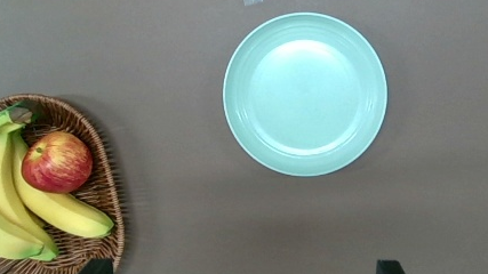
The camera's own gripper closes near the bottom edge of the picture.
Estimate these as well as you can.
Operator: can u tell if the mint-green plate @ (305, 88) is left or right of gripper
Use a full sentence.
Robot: Aligning the TCP with the mint-green plate requires a shift to the right.
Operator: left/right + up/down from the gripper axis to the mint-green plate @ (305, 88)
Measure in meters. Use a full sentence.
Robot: Aligning the claw with the mint-green plate @ (305, 88) in gripper coordinates takes 0.048 m to the right and 0.045 m up.
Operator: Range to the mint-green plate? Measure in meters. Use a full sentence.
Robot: Along the camera's viewing axis, the mint-green plate is 0.550 m out.
